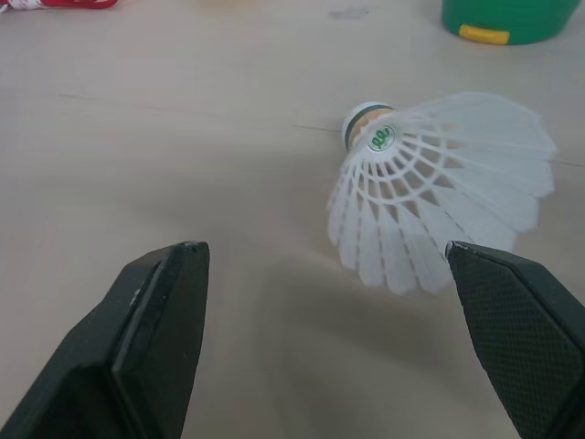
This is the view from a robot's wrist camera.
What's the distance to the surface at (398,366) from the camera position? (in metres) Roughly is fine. The depth is 0.09m.
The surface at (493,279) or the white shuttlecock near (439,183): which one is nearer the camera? Looks like the surface at (493,279).
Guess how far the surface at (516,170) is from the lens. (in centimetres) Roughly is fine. Looks like 13cm.
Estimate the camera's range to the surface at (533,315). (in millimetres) 66mm, roughly.
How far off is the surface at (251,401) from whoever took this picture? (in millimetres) 94mm or so.
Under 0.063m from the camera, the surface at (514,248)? No
